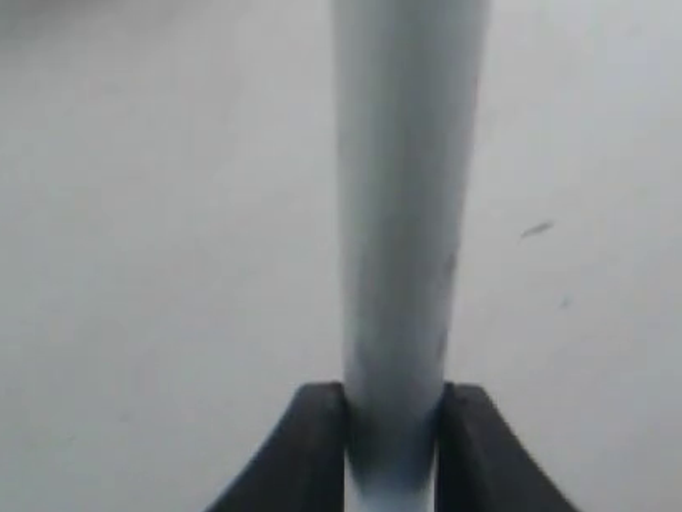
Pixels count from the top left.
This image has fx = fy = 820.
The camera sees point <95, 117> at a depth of 27.4 cm.
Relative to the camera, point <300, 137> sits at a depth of 28.8 cm.
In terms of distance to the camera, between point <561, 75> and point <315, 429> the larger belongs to point <561, 75>.
